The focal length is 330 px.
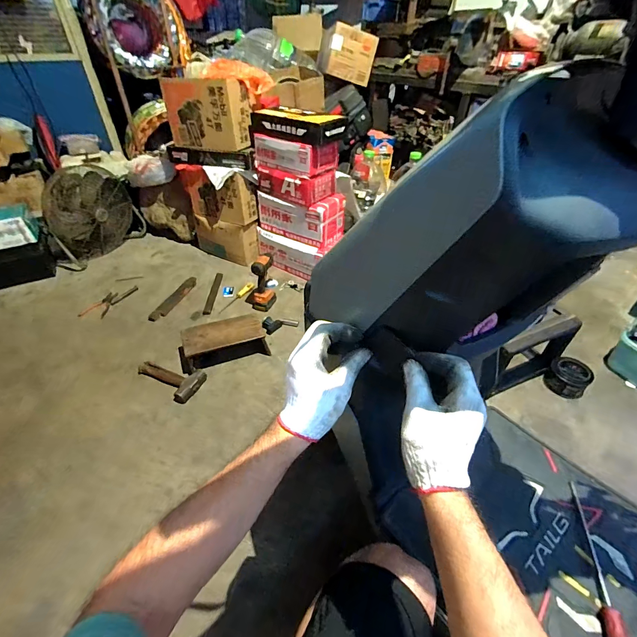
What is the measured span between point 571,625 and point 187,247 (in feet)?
7.104

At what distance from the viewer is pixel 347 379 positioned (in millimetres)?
369

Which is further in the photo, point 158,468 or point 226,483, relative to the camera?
point 158,468

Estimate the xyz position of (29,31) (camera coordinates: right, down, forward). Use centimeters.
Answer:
(-148.5, -147.6, 169.1)

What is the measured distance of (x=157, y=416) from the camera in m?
1.110

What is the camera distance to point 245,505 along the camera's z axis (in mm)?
351

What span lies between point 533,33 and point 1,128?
2.753 meters

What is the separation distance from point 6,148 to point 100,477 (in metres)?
1.596

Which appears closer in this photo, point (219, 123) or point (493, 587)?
point (493, 587)

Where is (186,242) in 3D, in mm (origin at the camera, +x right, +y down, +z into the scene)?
(-821, -471, 2051)

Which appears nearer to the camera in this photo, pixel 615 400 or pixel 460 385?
pixel 460 385

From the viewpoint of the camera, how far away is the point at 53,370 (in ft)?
4.252

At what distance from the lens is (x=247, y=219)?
5.669 feet

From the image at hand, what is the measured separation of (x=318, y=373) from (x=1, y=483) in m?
1.292

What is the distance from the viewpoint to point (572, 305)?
1667 millimetres

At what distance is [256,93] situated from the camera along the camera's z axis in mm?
1486

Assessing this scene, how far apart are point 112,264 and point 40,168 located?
620 millimetres

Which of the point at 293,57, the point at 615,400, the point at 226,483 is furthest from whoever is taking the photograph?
the point at 293,57

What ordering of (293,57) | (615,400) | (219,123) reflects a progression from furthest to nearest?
(293,57) > (219,123) > (615,400)

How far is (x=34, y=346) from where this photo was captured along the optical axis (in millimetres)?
1424

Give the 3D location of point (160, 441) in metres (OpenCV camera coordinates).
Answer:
(-0.520, 0.405, 1.082)

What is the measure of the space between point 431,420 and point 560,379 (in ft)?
4.039

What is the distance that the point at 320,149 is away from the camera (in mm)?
1382
